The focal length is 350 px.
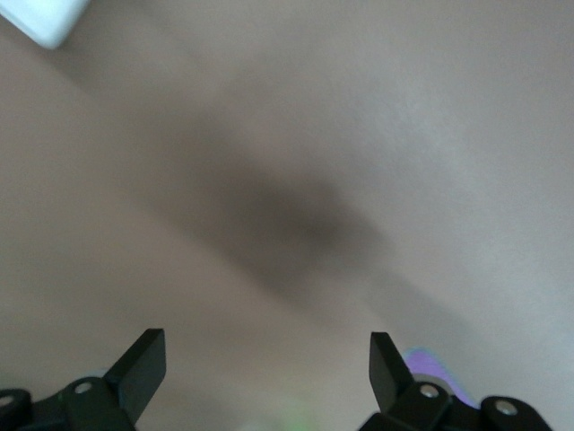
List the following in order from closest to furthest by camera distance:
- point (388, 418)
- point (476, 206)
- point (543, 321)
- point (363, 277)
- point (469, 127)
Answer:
point (388, 418) < point (469, 127) < point (476, 206) < point (363, 277) < point (543, 321)

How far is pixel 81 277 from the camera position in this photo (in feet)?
1.328

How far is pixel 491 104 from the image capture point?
0.323 m

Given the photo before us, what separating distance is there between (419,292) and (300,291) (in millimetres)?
162

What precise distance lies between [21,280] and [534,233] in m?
0.612

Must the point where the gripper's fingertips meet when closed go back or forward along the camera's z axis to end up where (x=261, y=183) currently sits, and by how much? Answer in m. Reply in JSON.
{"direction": "forward", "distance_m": 0.188}

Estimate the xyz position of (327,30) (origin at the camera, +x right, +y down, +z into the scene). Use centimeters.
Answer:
(3.0, -15.0, 27.6)

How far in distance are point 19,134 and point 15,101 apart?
3.0cm

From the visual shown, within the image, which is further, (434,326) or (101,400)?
(434,326)

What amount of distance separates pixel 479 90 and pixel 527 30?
5.4 centimetres

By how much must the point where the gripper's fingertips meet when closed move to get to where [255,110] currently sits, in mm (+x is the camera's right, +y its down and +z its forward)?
(-20, -159, 144)

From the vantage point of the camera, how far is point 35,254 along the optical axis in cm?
38.0

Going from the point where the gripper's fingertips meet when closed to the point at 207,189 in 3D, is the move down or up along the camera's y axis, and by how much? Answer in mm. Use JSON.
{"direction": "up", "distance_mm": 93}

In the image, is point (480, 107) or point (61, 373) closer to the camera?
point (480, 107)

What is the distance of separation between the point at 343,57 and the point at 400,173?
0.132 m

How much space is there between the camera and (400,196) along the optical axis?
1.230 feet

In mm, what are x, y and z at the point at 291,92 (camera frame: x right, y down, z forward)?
(1, -111, 302)

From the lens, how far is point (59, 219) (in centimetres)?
35.7

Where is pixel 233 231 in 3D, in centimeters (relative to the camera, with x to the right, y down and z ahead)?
(-6.2, 1.3, 38.4)

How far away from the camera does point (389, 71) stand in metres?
0.298

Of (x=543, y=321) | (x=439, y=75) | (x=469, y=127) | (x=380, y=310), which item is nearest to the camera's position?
(x=439, y=75)

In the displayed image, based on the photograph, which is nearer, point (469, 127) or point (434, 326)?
point (469, 127)

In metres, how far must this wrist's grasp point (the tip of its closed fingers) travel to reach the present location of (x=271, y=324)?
0.329

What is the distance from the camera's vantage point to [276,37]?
10.85 inches

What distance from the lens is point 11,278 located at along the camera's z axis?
0.397 meters

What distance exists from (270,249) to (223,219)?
0.217ft

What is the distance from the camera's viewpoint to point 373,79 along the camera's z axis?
30.1 cm
